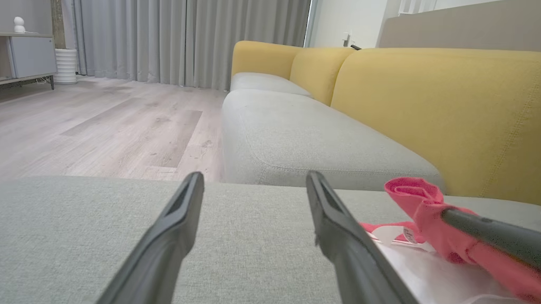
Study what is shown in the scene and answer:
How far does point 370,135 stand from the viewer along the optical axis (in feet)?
2.789

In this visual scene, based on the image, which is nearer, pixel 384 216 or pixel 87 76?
pixel 384 216

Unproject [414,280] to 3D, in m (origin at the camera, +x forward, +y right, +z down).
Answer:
(0.219, 0.121, 0.109)

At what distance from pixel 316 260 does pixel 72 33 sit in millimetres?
4072

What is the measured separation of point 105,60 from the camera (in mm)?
3193

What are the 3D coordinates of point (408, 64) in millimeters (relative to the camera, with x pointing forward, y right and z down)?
(1008, 523, -331)

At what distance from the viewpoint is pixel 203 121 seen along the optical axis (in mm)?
1989

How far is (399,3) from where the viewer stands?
1684 mm

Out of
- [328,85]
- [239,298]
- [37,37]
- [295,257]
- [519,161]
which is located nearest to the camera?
[239,298]

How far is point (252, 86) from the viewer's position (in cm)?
181.5

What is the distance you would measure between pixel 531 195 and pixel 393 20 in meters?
1.340

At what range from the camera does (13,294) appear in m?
0.172

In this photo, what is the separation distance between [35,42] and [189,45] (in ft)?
5.475

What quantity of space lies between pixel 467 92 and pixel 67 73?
327.5 cm

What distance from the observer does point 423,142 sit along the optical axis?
2.825 ft

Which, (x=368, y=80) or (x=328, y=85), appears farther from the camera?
(x=328, y=85)

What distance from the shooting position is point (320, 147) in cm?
67.5

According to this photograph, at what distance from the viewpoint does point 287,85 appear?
6.771 feet

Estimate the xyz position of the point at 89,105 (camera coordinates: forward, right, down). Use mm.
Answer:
(1953, -1450, -374)

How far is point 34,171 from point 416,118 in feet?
4.874

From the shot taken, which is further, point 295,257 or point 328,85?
point 328,85

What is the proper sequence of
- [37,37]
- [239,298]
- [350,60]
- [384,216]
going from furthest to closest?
[37,37], [350,60], [384,216], [239,298]

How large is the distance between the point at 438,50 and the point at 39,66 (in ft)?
9.354
